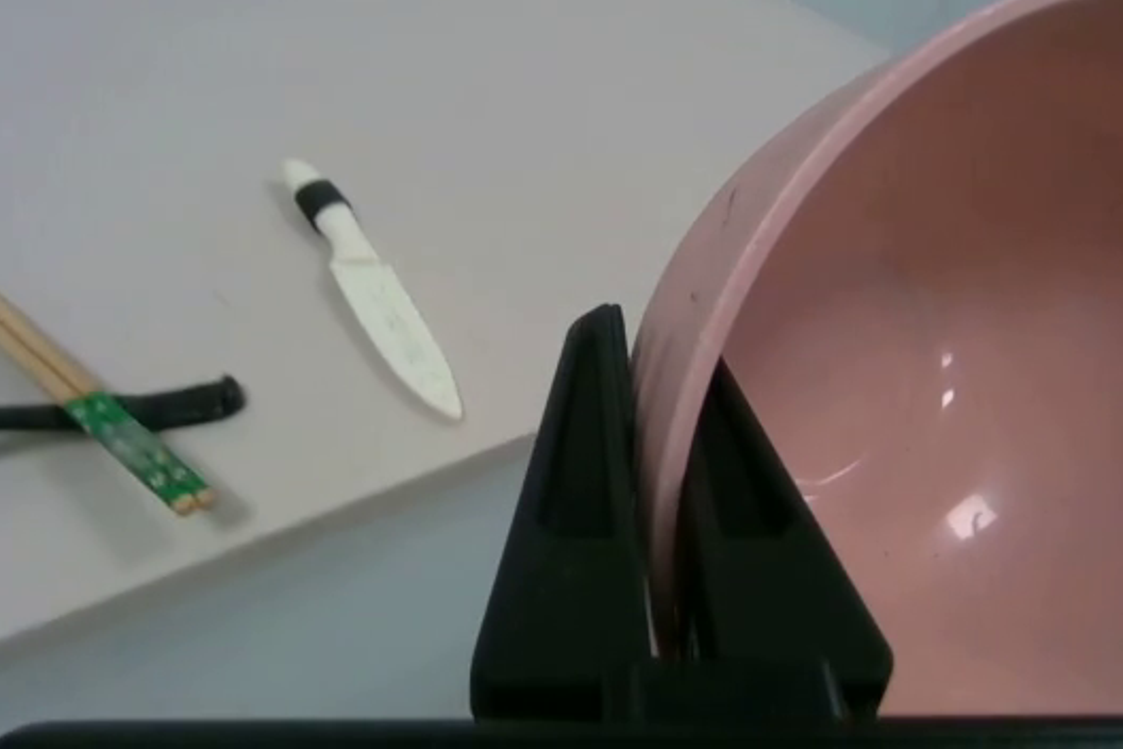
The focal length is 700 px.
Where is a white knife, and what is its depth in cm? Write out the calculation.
Position in the image: (366, 279)
Edges: (350, 304), (397, 275)
Span in the image = √((397 - 350)² + (304 - 275)²) = 55 px
Physical span ≈ 2.8 cm
Depth = focal length × physical span / span in the image = 700 × 2.8 / 55 = 35.6 cm
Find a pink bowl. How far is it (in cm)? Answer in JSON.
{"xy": [966, 277], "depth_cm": 14.9}
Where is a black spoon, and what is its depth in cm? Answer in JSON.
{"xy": [200, 405], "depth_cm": 28.8}
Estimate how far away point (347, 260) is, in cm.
36.0
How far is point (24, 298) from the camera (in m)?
0.33
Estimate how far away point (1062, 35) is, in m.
0.10
